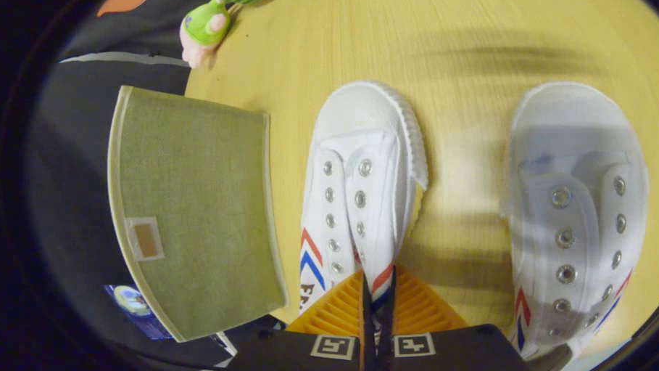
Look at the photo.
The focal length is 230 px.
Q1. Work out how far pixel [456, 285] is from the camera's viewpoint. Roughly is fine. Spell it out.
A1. thirteen centimetres

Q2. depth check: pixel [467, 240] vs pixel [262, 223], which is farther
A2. pixel [262, 223]

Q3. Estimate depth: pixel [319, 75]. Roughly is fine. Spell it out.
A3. twenty-one centimetres

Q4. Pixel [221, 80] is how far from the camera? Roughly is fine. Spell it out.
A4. thirty-six centimetres

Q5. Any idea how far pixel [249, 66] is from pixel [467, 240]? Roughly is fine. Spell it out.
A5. thirty-seven centimetres

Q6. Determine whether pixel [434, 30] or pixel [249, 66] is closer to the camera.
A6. pixel [434, 30]

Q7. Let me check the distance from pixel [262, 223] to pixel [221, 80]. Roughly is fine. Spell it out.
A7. thirty-one centimetres

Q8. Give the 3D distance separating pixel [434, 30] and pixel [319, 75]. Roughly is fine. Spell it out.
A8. twelve centimetres

